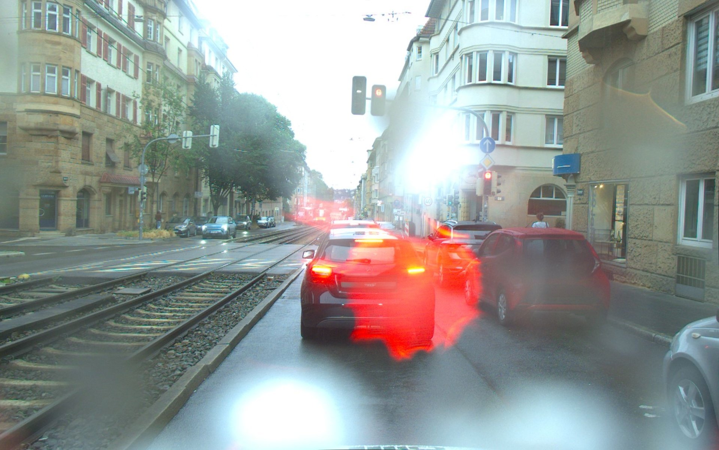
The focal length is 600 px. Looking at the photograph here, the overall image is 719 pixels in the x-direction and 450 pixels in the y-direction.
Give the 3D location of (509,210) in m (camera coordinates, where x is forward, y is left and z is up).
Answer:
(34.49, -8.20, 0.59)

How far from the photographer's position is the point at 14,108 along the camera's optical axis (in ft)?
110

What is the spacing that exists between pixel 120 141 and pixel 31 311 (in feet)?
115

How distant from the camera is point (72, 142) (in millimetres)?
35172

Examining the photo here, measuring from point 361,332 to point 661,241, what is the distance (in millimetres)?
8877

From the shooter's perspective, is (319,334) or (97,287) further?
(97,287)

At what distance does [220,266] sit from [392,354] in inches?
466

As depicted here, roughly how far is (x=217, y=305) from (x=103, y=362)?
341 cm

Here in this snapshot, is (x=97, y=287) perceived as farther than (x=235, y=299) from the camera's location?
Yes

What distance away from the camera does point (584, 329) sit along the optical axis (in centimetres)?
895

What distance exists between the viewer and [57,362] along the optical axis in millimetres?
6850

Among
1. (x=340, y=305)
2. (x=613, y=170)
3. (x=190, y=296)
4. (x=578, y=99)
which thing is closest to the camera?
(x=340, y=305)

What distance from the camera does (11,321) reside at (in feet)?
29.8

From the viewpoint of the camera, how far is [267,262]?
67.4 ft

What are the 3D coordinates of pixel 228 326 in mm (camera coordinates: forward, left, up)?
(8573, 1936, -1419)

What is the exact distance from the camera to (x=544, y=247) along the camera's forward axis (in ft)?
29.8

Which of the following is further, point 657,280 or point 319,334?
point 657,280

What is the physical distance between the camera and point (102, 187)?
130 feet

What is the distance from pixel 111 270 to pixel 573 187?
13.3 meters

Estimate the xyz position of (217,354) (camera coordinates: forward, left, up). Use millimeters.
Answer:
(6731, 1651, -1417)

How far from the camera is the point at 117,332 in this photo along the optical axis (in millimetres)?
8880

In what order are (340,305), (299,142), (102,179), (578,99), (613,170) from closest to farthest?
(340,305), (613,170), (578,99), (102,179), (299,142)

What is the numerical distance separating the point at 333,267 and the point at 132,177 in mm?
41411
